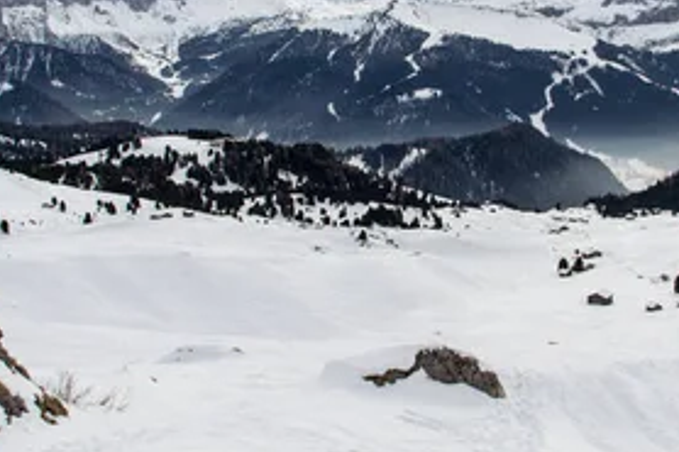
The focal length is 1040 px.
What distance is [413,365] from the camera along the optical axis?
44.7 meters

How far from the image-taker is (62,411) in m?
32.9

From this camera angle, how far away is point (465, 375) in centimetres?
4440

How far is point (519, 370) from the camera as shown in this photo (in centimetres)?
4943

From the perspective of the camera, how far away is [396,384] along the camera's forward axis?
43815 mm

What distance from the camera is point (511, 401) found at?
44.0 meters

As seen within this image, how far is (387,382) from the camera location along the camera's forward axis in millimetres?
44055

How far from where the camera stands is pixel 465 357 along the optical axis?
44894 millimetres

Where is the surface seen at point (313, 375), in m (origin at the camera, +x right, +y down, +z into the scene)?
(-1.12, 6.79, 48.09)

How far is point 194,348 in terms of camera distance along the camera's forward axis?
180 feet
